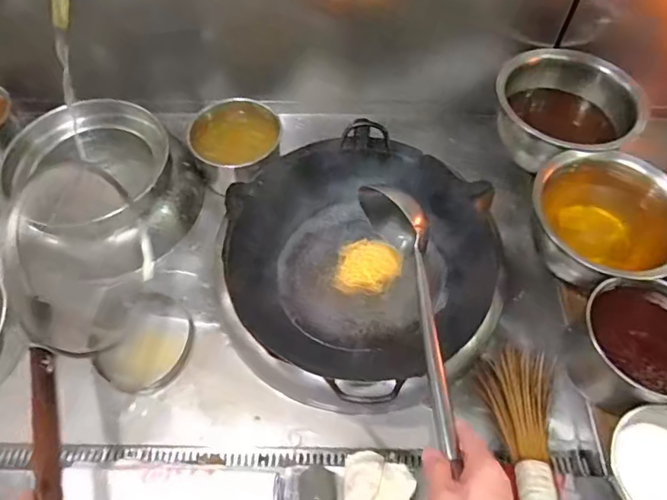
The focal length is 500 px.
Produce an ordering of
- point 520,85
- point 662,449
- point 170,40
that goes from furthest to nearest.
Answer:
1. point 170,40
2. point 520,85
3. point 662,449

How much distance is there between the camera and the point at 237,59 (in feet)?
4.22

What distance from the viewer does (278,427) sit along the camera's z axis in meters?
0.84

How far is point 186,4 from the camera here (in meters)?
1.15

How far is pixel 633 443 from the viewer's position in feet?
2.43

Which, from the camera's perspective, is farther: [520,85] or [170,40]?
[170,40]

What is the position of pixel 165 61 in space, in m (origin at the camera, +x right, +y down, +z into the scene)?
(-0.415, -0.466, 1.233)

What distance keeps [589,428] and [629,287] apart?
237 mm

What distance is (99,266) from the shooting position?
97.8cm

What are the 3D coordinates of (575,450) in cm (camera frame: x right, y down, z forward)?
(39.4, 32.7, 81.4)

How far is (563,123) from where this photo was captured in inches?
42.48

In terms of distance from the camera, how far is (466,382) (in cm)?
86.8

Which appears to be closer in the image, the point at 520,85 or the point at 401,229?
the point at 401,229

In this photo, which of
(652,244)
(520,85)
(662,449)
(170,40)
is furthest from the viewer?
(170,40)

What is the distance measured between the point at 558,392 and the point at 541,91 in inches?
24.39

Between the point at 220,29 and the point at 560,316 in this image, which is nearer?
the point at 560,316

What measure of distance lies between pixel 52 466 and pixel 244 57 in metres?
1.03

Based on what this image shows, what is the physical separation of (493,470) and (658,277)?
0.50 meters

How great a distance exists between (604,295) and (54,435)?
79.7cm

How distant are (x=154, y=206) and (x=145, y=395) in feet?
1.22

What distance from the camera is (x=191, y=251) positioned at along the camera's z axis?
1.05 m

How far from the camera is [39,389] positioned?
0.62 metres

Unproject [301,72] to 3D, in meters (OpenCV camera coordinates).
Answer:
(-0.085, -0.477, 1.337)
